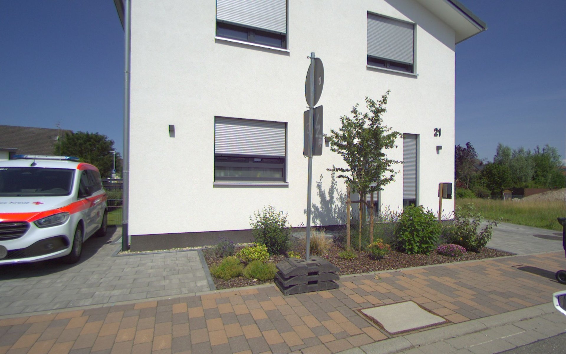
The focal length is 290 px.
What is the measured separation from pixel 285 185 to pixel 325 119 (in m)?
1.87

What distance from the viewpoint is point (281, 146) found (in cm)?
690

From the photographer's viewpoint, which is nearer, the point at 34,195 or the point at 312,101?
the point at 312,101

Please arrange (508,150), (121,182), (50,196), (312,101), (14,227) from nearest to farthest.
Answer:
(312,101) < (14,227) < (50,196) < (121,182) < (508,150)

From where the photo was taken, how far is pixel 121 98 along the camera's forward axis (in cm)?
574

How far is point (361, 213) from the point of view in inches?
266

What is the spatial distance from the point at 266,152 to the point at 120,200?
3150mm

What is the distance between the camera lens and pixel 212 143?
6272 mm

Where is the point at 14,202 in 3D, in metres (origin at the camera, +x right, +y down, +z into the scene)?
(-3.98, 0.32, 4.27)

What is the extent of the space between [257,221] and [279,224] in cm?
47

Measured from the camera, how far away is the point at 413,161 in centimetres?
829

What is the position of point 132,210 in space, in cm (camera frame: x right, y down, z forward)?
(-295, 59, 561)

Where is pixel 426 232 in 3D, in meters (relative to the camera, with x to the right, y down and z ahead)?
(2.82, 1.02, 5.79)

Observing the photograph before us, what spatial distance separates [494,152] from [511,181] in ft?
37.9

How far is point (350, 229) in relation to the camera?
6848mm

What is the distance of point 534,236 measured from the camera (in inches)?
295

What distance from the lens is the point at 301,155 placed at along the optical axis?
376cm

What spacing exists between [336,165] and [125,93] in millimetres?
4858

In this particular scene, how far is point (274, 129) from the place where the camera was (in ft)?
22.3

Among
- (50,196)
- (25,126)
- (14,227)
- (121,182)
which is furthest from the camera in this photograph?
(25,126)

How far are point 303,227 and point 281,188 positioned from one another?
3.31ft

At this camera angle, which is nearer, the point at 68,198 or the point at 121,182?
the point at 68,198

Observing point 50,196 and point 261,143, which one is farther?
point 261,143
